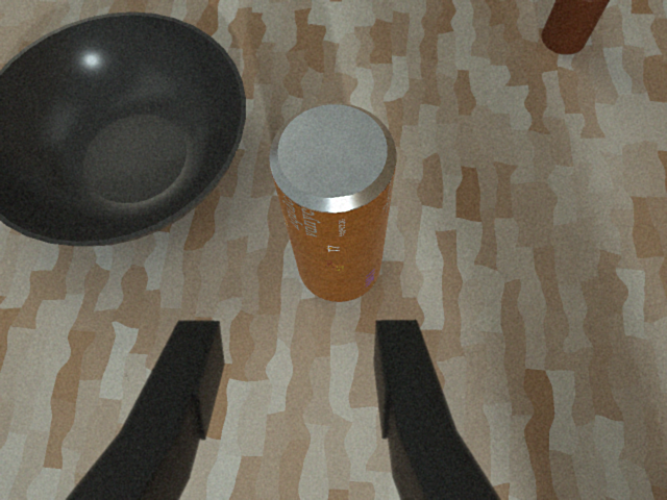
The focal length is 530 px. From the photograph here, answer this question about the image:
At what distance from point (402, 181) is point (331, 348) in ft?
0.407

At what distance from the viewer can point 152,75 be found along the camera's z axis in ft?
1.257

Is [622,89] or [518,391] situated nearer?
[518,391]

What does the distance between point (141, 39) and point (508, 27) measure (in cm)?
27.4

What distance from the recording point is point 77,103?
37.9 centimetres

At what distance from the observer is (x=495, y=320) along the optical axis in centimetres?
32.4

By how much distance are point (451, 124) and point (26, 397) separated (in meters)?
0.327

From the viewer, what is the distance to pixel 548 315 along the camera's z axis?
0.324 meters

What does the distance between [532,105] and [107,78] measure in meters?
0.307

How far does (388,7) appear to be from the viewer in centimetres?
42.2

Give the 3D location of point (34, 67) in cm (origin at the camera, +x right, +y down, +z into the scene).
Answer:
(-20.3, -12.4, 35.9)

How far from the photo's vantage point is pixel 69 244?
11.70 inches

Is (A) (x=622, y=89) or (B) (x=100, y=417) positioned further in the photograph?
(A) (x=622, y=89)

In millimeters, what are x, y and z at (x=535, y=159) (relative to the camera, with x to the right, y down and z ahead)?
(139, -62, 365)

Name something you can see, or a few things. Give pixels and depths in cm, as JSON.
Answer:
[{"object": "bowl", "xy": [115, 128], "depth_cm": 38.1}, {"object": "cylinder", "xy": [571, 24], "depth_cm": 37.2}, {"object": "can", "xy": [335, 196], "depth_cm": 20.9}]

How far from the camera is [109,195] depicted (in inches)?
14.21

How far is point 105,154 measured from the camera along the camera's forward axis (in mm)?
373
